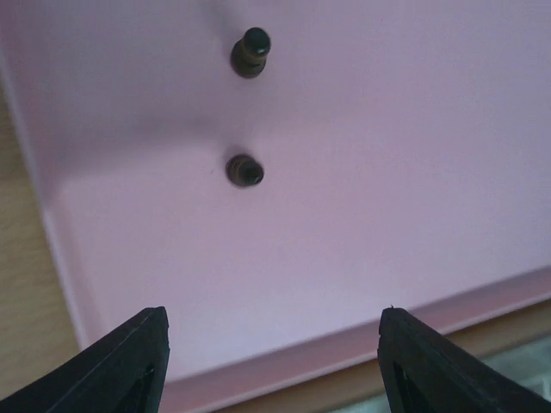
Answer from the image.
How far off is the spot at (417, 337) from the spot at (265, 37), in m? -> 0.114 m.
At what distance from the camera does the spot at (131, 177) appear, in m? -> 0.146 m.
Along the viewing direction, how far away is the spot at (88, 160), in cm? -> 14.1 cm.
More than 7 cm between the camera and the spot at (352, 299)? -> Yes.
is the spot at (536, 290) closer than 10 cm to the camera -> No.
